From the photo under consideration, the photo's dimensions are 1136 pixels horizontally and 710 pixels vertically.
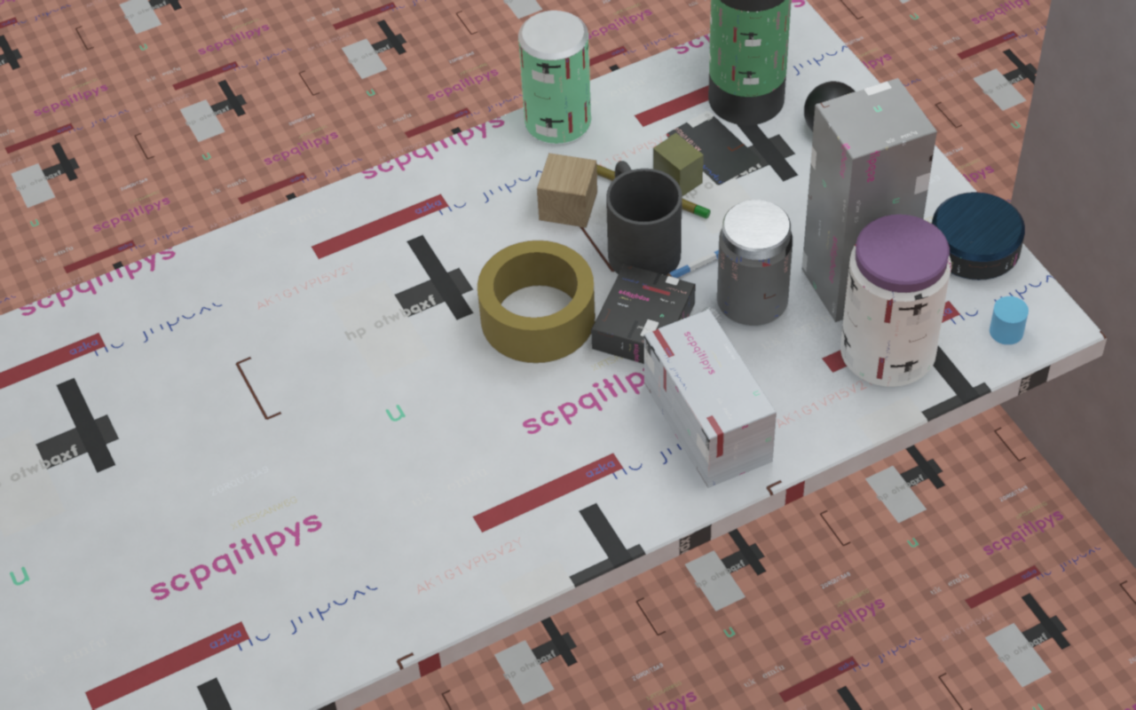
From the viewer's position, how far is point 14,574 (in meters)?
1.725

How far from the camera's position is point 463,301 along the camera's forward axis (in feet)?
6.203

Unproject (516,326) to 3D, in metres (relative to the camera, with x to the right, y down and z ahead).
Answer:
(-0.045, -0.025, 1.809)

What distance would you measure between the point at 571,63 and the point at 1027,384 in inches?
20.23

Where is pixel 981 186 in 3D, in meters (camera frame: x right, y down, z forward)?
(0.635, -0.258, 3.150)

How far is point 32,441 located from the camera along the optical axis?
5.937 ft

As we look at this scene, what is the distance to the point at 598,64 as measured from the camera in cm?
334.4

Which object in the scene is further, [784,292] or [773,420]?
[784,292]

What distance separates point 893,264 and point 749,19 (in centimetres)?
32.1

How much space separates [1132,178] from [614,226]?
0.793 m

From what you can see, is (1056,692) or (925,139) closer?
(925,139)

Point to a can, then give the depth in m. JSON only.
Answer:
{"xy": [556, 76], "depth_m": 1.931}

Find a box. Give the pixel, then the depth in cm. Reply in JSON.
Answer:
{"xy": [862, 177], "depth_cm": 171.3}

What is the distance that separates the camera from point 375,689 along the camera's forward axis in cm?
166.1

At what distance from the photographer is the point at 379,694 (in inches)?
65.76

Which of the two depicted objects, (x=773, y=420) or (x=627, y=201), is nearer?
(x=773, y=420)

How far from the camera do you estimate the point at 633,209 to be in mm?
1912

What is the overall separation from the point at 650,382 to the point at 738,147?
31.1 centimetres

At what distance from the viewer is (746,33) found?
75.53 inches
